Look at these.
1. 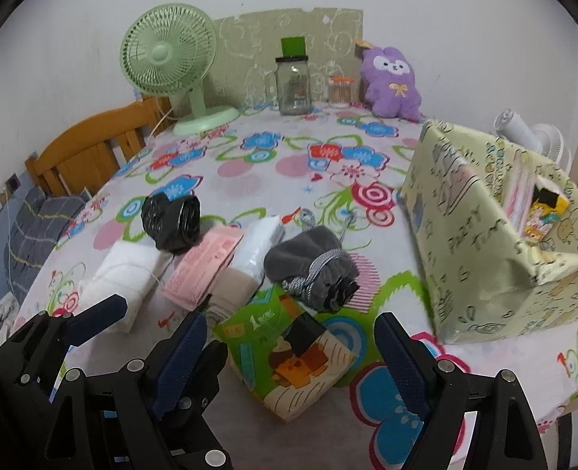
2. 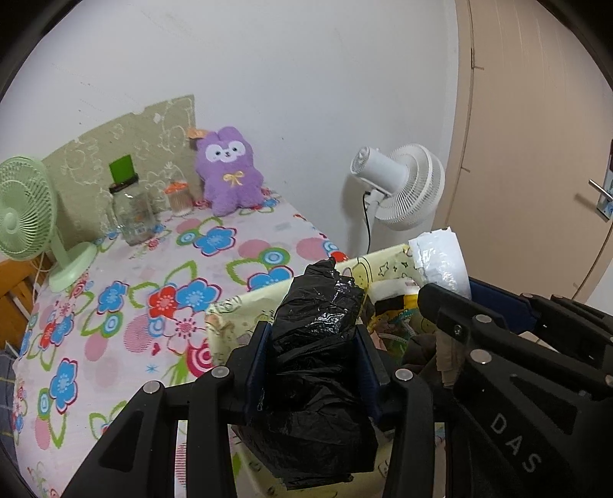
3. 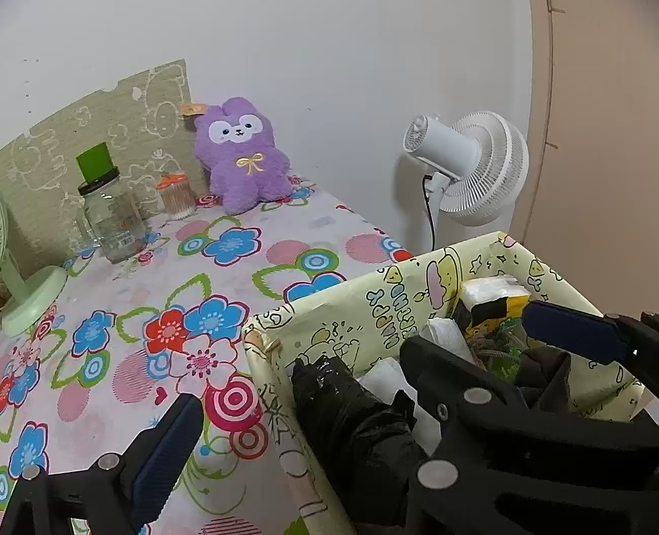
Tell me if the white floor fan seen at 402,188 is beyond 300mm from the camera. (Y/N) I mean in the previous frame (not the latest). Y
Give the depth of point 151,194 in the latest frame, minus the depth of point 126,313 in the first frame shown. 372mm
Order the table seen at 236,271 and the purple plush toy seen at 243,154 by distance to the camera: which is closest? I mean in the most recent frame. The table
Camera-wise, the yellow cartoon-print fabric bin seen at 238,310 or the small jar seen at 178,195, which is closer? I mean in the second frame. The yellow cartoon-print fabric bin
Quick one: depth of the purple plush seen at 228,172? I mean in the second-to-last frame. 451mm
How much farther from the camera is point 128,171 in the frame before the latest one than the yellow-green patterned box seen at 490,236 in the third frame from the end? 246mm
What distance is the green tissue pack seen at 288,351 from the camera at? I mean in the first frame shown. 124mm
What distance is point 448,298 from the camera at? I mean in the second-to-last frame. 96mm
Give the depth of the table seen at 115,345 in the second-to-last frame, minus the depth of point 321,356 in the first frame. 109mm
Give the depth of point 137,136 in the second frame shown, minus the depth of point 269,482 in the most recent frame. 214mm
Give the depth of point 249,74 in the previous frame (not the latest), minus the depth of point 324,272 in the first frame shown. 282mm
